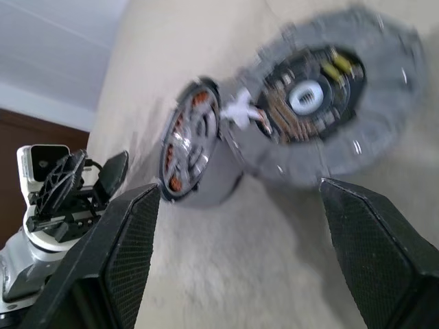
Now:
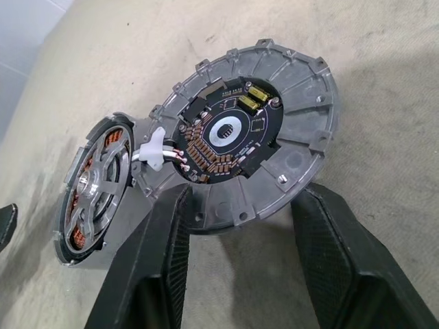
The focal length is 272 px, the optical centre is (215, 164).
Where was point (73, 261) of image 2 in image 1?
[173, 201]
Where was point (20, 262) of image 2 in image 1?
hidden
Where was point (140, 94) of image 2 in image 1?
[219, 57]
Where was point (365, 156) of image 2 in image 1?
out of view
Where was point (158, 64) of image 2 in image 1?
[234, 25]
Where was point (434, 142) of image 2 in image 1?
out of view
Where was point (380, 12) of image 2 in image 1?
out of view
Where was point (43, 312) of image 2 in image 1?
hidden
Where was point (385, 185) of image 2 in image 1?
out of view
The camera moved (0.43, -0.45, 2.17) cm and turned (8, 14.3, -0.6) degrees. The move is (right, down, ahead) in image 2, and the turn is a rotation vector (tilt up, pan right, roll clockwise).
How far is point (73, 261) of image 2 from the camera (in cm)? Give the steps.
Match in image 1: (173, 201)
Lens distortion: small
With the camera's turn undone = (173, 201) rotated by (-8, -14.3, 0.6) degrees = (96, 244)
Parallax in x = 96 - 73 = 23 px
Pixels from centre = 96 - 215 = -119 px
Depth = (focal length × move right - pixels from centre × move ahead) / parallax = (272 × 0.43 - (-119) × 2.17) / 23 = (116.96 - (-258.23)) / 23 = 375.19 / 23 = 16.3 cm
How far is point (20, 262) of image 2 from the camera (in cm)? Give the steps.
Match in image 1: hidden, so can't triangulate
Estimated depth ≈ 29.6 cm
